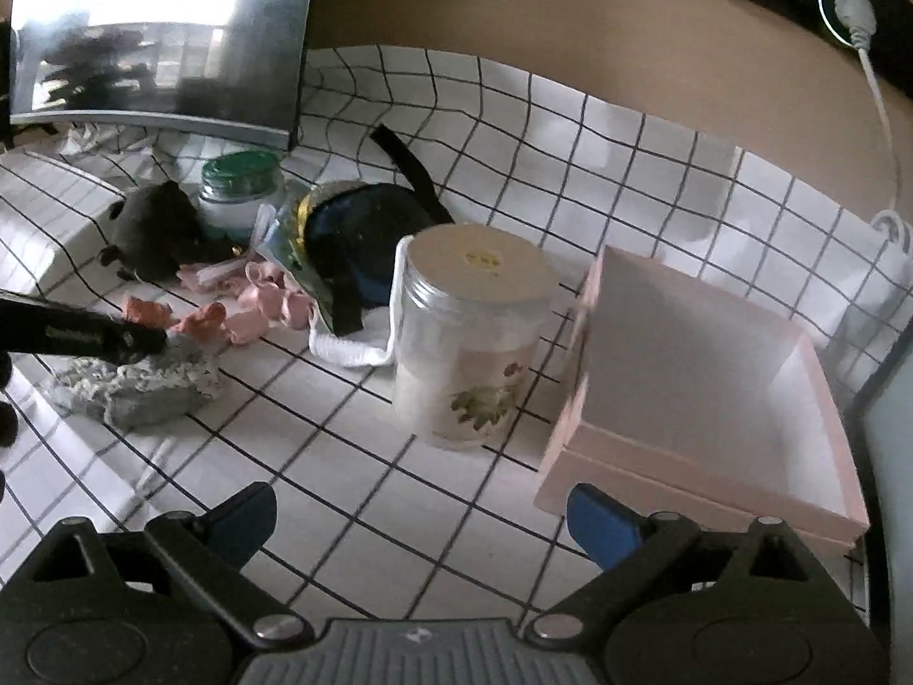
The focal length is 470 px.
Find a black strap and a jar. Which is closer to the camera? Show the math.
Black strap: at (389, 142), depth ~ 37.6 cm
Jar: at (477, 289), depth ~ 19.9 cm
Depths: 19.9 < 37.6
Closer to the camera: jar
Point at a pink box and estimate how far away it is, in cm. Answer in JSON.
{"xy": [700, 407], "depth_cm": 31.2}
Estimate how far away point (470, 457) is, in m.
0.260
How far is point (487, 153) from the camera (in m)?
0.386
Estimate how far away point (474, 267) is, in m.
0.210
